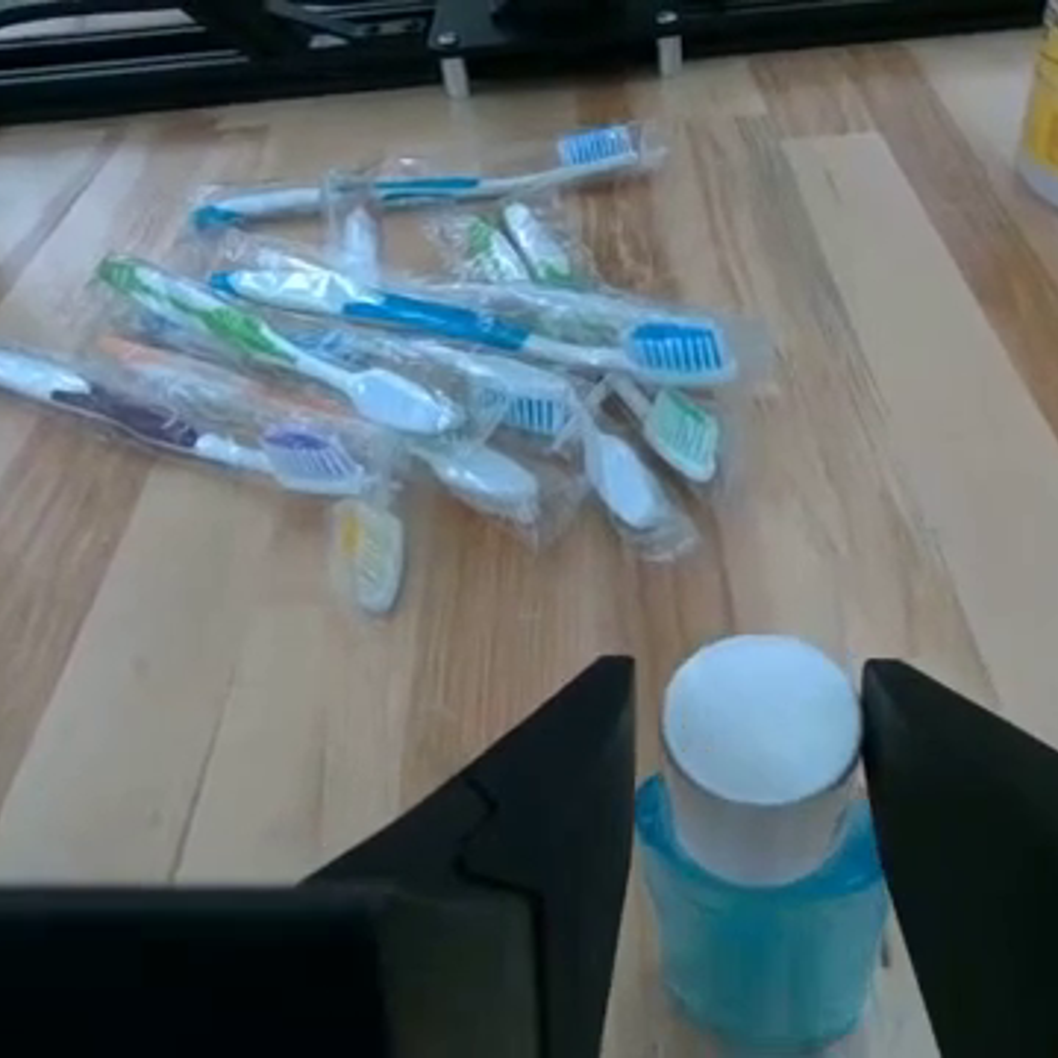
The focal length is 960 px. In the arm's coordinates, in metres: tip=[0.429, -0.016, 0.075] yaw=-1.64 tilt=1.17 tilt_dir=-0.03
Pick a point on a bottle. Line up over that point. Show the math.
Bottle: pixel (756, 771)
Spot straight below the gripper: (750, 697)
Offset right in the image ≈ 0.001 m
Offset up in the image ≈ -0.009 m
Image right, in the arm's axes = (cos(yaw), sin(yaw)) = (cos(-1.64), sin(-1.64)) = (-0.069, -0.998)
Image up, in the arm's axes = (-sin(yaw), cos(yaw)) = (0.998, -0.069)
Move = offset right × image right + offset up × image up = 0.001 × (-0.069, -0.998) + (-0.009) × (0.998, -0.069) = (-0.009, 0.000) m
Goal = tip + move = (0.429, -0.016) + (-0.009, 0.000) = (0.420, -0.016) m
Distance to move = √((-0.009)² + 0.000²) = 0.009 m
Lined up before moving (within 0.02 m)? 0.009 < 0.02, so yes
